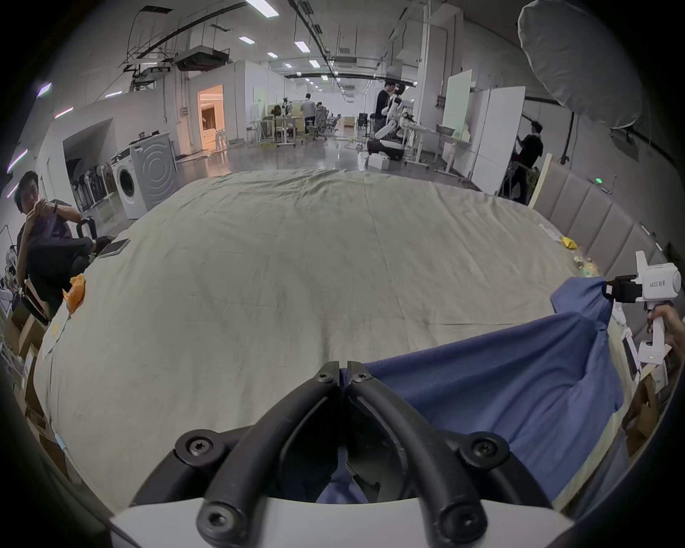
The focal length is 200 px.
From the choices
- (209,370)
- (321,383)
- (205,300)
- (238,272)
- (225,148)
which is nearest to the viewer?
(321,383)

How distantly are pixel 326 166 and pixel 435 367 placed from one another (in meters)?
3.25

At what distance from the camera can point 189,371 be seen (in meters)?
0.19

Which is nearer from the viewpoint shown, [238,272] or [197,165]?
[238,272]

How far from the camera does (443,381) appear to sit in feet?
0.46

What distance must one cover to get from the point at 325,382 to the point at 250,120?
287.67 inches

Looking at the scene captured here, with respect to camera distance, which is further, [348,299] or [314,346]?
[348,299]

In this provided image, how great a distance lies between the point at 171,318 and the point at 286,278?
0.666 ft

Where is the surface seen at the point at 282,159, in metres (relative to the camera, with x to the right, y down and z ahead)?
(-1.106, -2.107, 3.242)

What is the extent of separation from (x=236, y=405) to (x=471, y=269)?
1.495 ft

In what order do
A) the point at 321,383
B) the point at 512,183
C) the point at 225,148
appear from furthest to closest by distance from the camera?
1. the point at 225,148
2. the point at 512,183
3. the point at 321,383

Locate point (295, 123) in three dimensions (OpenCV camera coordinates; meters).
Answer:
(-1.405, -4.497, 4.868)

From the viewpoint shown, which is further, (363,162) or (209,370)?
(363,162)

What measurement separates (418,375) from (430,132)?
13.863 feet

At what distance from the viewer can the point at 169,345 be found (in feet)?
0.67

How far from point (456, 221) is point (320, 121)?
6399mm

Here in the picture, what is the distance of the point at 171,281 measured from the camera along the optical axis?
292mm

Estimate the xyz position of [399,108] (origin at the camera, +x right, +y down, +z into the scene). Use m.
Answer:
(1.038, -3.073, 2.837)

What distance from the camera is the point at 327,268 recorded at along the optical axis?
0.34m

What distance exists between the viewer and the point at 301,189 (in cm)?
61.1

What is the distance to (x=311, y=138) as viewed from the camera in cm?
514.0

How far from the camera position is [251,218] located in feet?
1.52

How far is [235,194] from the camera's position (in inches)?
23.23
